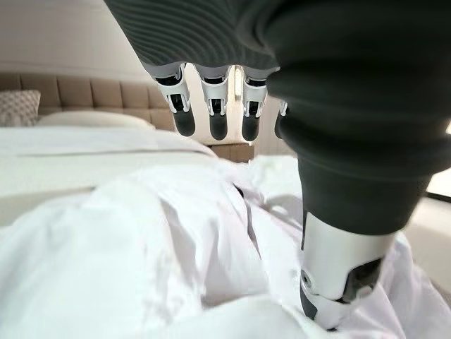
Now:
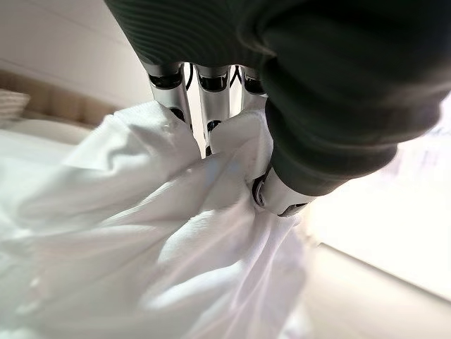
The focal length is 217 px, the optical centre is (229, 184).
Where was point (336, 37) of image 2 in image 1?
on the gripper
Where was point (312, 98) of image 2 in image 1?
on the gripper
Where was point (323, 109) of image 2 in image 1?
on the gripper
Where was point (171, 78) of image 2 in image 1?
on the gripper
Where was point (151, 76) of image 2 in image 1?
on the gripper
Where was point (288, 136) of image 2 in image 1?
on the gripper
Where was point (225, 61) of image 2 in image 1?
on the gripper
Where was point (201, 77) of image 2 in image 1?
on the gripper
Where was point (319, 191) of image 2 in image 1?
on the gripper
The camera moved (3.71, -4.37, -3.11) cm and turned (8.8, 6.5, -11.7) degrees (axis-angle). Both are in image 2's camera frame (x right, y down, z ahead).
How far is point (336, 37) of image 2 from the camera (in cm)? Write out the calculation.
In image 1: it moves with the camera, so can't triangulate
Estimated depth ≈ 3.9 cm
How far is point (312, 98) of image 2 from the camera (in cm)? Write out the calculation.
In image 1: it moves with the camera, so can't triangulate
Estimated depth ≈ 5.2 cm
